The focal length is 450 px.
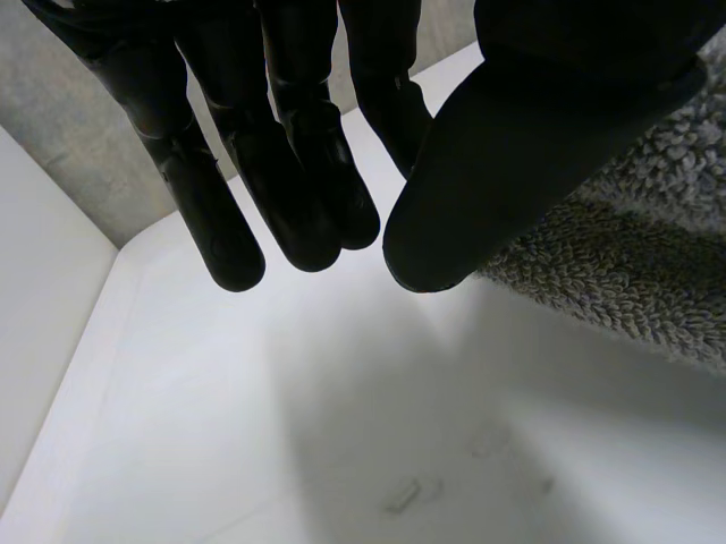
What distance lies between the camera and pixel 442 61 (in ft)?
2.15

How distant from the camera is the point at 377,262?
1.126 feet

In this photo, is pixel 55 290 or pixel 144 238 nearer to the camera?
pixel 55 290

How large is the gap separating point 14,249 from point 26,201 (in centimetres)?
9.0

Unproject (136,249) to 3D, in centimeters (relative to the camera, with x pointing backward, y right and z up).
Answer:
(-60.5, -31.0, 3.5)

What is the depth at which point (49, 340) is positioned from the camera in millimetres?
440

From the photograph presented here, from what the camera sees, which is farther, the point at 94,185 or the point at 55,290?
the point at 94,185

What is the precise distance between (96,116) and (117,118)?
0.02m

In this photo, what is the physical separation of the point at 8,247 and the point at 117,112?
0.23m

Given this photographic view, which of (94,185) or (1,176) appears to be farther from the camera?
(94,185)

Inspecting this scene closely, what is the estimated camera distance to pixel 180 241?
55.2 centimetres

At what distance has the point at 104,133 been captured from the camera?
59.3 centimetres

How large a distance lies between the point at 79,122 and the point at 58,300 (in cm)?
25.3

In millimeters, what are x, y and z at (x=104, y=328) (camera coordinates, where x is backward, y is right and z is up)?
(-465, -272, -55)

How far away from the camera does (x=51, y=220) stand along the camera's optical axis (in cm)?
54.6

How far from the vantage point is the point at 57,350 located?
441 millimetres

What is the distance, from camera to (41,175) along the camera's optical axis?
0.58 meters

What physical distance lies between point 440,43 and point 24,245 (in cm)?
60.0

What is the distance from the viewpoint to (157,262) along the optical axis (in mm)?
536

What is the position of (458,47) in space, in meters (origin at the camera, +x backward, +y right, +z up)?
(-0.661, 0.141, 0.343)

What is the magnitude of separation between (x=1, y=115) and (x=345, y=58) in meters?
0.45
